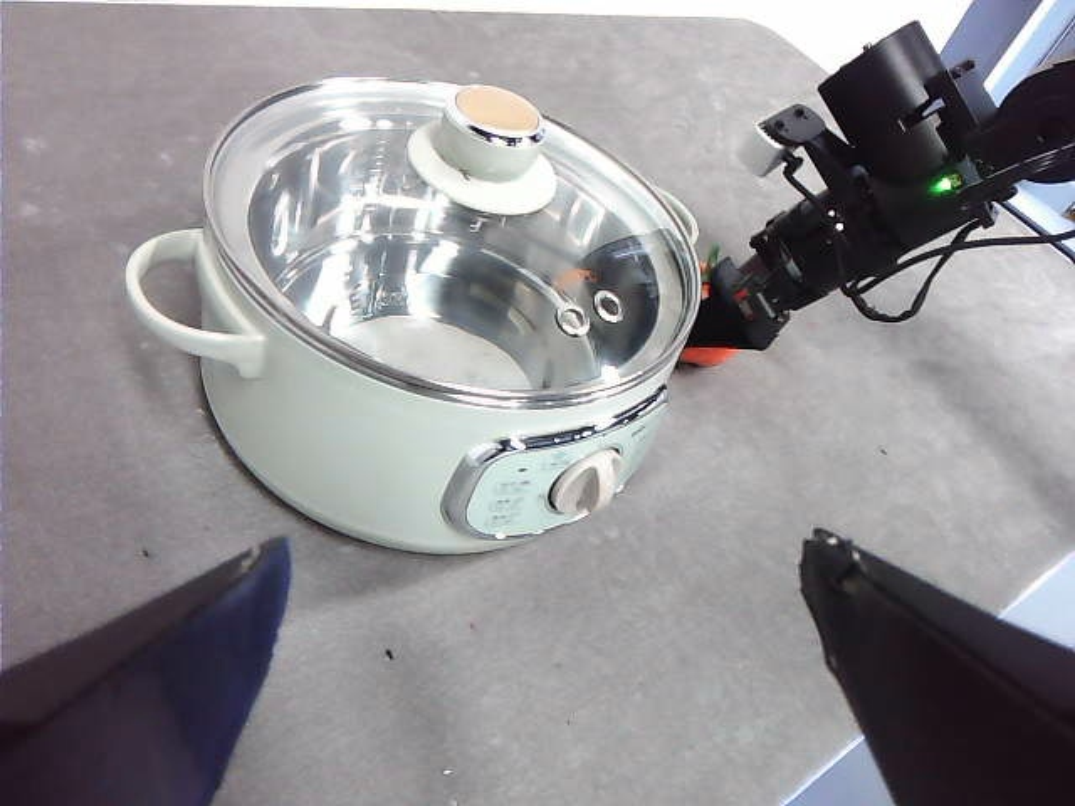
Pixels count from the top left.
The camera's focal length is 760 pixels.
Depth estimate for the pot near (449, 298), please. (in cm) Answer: That's 49.6 centimetres.
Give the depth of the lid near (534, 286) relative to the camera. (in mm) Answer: Approximately 470 millimetres.
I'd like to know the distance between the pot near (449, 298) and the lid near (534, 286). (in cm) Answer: Somewhere around 6.2 centimetres.
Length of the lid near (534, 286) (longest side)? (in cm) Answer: It comes to about 24.3 centimetres.
